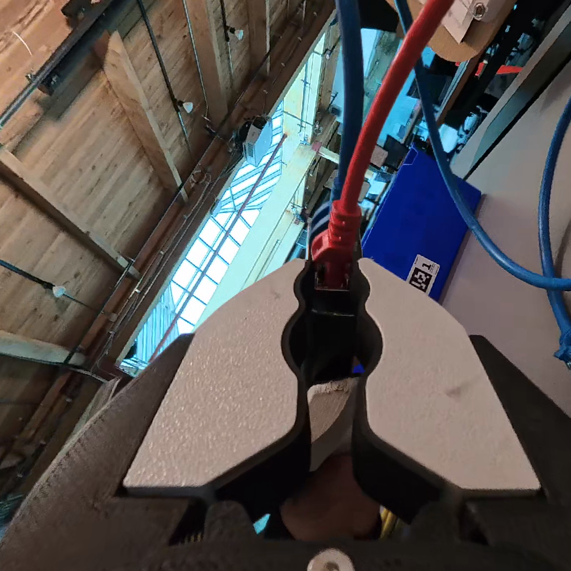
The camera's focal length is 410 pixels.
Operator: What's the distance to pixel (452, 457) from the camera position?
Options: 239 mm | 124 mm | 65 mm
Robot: 65 mm
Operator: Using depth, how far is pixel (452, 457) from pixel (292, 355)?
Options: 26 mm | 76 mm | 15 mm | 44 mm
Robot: 44 mm
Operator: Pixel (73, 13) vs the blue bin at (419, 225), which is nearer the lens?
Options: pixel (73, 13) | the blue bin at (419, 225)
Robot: the blue bin at (419, 225)
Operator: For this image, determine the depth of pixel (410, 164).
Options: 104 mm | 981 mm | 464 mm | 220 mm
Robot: 464 mm
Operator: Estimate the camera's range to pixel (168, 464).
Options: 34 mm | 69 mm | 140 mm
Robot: 69 mm
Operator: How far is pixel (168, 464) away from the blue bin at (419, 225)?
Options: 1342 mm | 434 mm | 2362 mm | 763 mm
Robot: 434 mm
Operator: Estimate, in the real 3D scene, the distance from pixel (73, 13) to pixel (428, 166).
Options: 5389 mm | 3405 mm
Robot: 3405 mm
